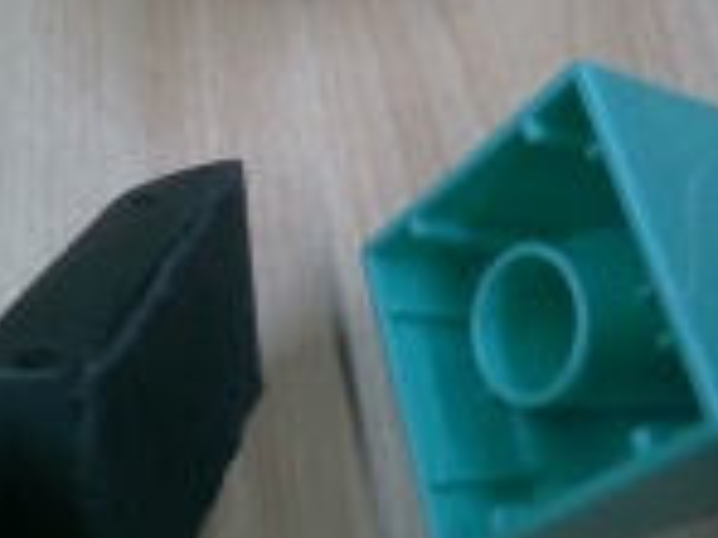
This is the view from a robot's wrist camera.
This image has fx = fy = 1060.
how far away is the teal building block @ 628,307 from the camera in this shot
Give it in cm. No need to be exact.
roughly 8 cm
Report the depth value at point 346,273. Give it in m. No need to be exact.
roughly 0.11 m
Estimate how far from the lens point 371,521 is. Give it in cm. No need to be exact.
roughly 10 cm
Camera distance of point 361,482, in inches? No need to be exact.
roughly 4 in
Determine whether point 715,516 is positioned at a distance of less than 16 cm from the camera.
yes
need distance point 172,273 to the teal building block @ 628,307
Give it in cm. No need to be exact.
roughly 3 cm
